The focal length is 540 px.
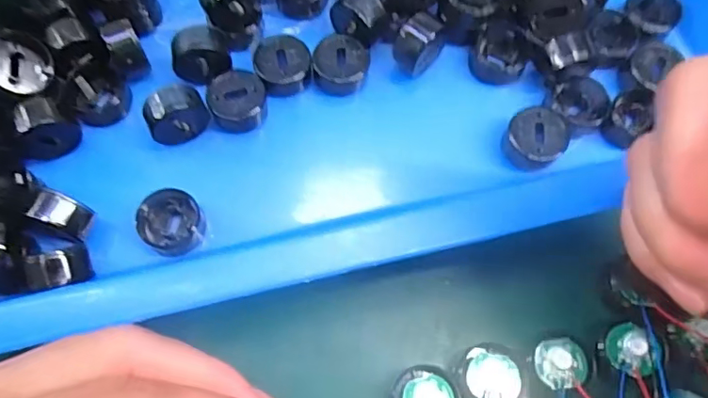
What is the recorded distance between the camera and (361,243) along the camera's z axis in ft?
0.54

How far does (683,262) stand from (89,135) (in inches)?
7.39

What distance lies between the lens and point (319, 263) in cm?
15.8

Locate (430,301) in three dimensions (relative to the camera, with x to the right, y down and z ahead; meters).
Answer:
(0.026, 0.035, 0.185)

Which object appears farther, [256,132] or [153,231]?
[256,132]

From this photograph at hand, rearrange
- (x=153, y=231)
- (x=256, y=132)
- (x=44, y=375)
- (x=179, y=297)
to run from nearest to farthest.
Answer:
(x=44, y=375)
(x=179, y=297)
(x=153, y=231)
(x=256, y=132)

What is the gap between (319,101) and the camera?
208 millimetres

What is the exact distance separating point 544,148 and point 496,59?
43mm

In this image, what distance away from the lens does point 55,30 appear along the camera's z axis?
0.19m

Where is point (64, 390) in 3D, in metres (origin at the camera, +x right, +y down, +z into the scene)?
(-0.070, 0.046, 0.127)

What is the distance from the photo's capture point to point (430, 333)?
18.1cm

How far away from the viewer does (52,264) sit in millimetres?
160

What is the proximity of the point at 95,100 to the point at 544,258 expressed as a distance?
0.566 feet

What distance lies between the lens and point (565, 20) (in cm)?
20.1

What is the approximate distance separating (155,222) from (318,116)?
0.07 meters

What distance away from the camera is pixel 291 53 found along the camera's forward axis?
0.660ft

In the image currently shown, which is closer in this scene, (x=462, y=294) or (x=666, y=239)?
(x=666, y=239)

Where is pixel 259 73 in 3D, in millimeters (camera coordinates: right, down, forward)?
(-35, -46, 198)

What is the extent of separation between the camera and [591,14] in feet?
0.66

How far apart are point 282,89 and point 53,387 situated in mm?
125

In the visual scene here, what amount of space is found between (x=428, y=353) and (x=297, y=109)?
10.1 centimetres

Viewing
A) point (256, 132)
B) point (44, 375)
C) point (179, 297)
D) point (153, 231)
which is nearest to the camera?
point (44, 375)

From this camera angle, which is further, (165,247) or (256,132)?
(256,132)
